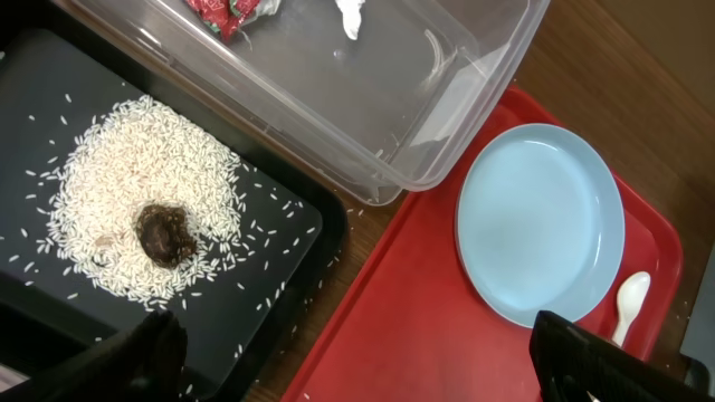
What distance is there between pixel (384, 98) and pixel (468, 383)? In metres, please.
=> 0.261m.
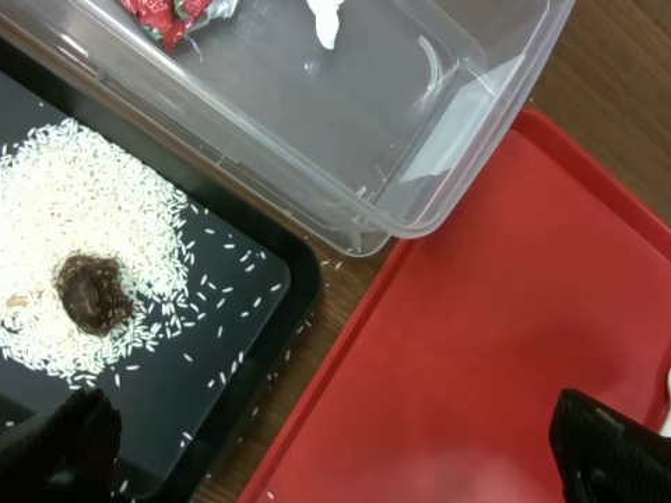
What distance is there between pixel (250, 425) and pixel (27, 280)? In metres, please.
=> 0.154m.
